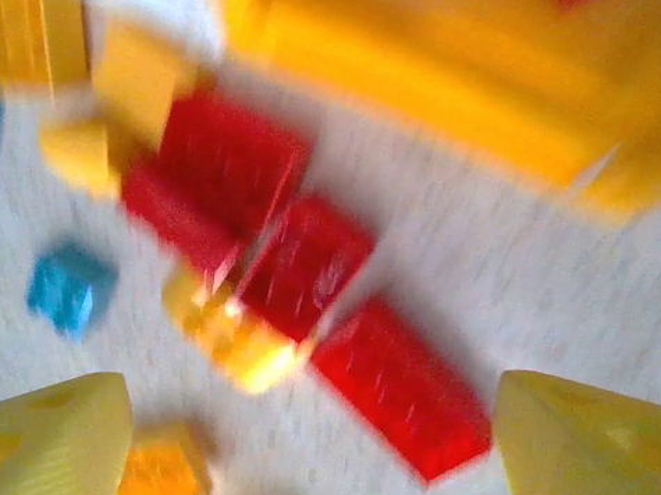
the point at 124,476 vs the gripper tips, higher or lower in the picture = lower
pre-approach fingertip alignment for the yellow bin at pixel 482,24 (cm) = right: 5.1, up: 4.7
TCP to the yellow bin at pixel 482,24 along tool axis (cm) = 9.8
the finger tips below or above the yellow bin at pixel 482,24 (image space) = below
